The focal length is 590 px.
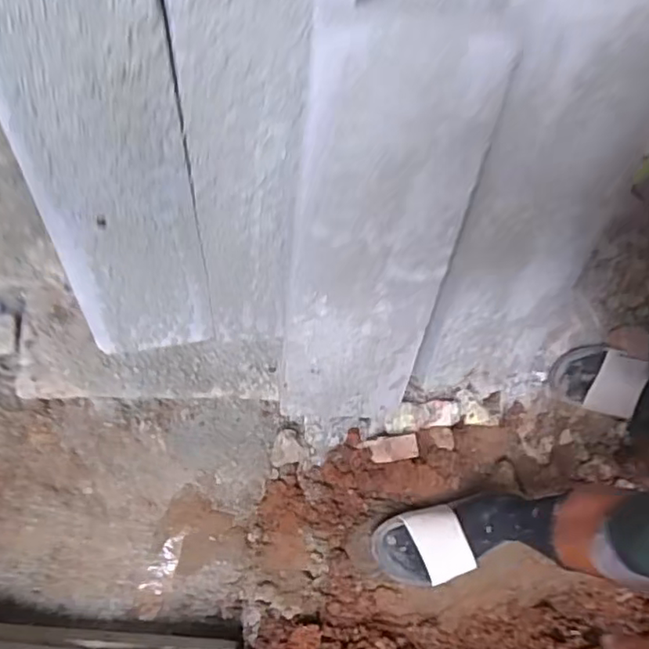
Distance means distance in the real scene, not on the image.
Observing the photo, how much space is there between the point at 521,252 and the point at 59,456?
0.799m

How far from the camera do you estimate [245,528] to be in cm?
96.1

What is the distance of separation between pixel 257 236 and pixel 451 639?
0.656 metres

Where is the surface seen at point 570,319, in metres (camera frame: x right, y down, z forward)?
(0.433, -0.005, 1.093)

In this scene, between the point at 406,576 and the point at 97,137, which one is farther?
the point at 406,576

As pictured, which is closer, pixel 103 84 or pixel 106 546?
pixel 103 84

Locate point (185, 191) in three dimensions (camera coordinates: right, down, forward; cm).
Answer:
(-18.2, -17.1, 77.6)

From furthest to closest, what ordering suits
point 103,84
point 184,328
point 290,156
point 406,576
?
point 184,328, point 406,576, point 290,156, point 103,84

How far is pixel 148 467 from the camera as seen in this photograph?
0.979m

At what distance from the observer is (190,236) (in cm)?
83.0

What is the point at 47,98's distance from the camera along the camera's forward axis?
651mm

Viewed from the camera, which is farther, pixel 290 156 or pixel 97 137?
pixel 290 156

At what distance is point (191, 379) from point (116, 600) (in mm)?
376

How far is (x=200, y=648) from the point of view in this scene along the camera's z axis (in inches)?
32.51

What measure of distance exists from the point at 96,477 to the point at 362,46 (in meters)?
0.769

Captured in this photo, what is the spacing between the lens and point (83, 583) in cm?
90.9

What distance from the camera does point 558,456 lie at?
102.3cm

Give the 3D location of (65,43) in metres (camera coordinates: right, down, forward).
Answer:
(-0.267, -0.287, 0.617)

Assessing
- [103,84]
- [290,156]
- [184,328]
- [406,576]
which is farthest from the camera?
[184,328]

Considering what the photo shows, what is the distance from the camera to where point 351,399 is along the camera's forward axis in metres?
0.951

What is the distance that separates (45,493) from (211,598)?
0.334 m

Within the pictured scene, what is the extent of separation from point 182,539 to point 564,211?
749 millimetres

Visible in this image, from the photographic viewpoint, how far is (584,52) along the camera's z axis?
63.5 centimetres
